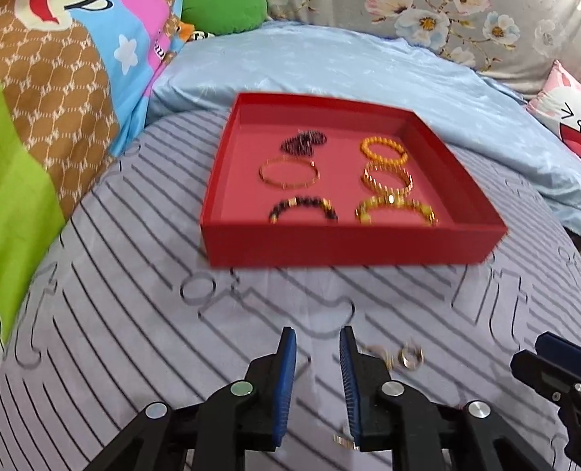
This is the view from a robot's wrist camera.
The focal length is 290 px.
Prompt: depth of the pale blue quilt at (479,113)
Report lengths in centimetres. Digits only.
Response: 48.6

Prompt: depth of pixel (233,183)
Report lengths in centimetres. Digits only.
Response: 27.0

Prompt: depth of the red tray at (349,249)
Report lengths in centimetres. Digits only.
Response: 19.3

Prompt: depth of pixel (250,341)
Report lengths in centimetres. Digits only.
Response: 16.8

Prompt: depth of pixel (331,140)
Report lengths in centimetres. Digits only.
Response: 34.5

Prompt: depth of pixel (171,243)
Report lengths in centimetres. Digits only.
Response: 21.5

